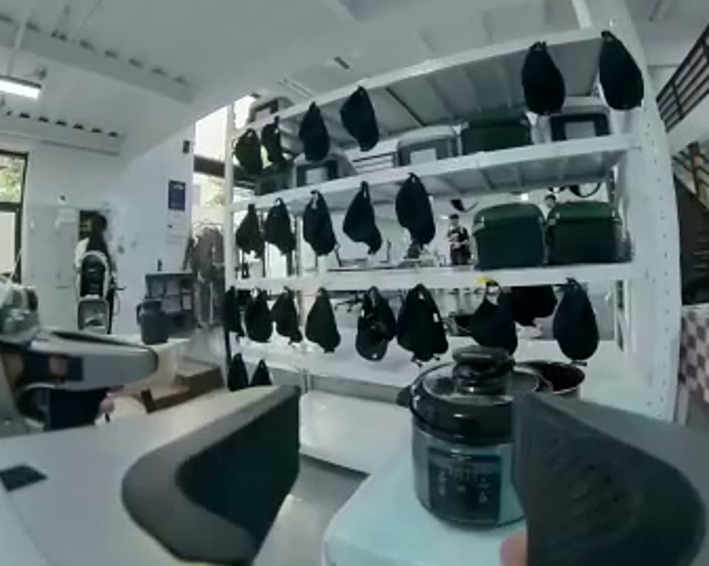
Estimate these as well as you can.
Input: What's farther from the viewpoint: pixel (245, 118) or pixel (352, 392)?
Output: Pixel (352, 392).
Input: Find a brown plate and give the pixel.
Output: Can't see any brown plate.
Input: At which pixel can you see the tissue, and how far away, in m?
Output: Tissue not visible.
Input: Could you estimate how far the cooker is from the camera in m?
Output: Approximately 0.42 m.
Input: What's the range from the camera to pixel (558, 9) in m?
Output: Approximately 1.68 m.
